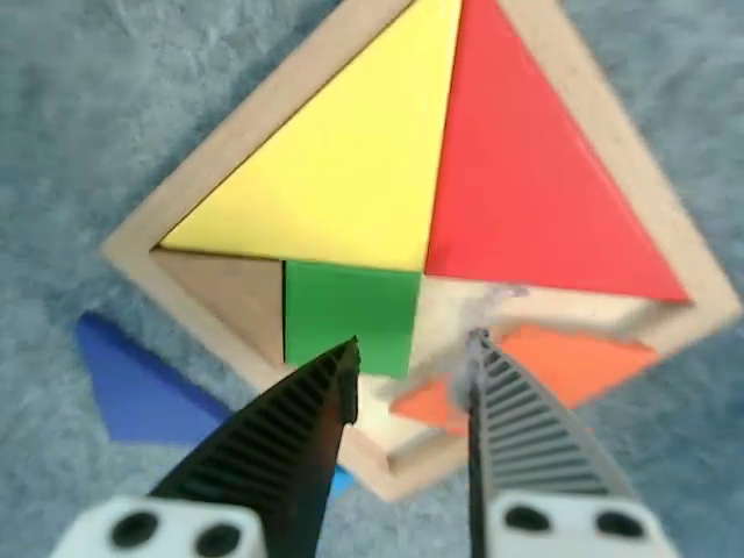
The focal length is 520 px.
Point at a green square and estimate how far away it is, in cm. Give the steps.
Location: (350, 315)
Opposite edges: (283, 312), (413, 325)
Span in the image = √((413 − 283)² + (325 − 312)²) = 131 px
Physical span ≈ 3.6 cm
Distance = focal length × physical span ÷ span in the image = 520 × 3.6 ÷ 131 = 14.3 cm
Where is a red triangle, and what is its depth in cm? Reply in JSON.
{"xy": [523, 187], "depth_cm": 12.4}
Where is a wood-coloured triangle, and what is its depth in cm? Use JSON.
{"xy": [234, 297], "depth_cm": 14.4}
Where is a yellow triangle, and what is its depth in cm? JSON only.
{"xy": [338, 174], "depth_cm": 12.6}
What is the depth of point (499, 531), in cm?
6.9
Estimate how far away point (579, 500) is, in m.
0.07
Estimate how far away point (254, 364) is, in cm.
15.4
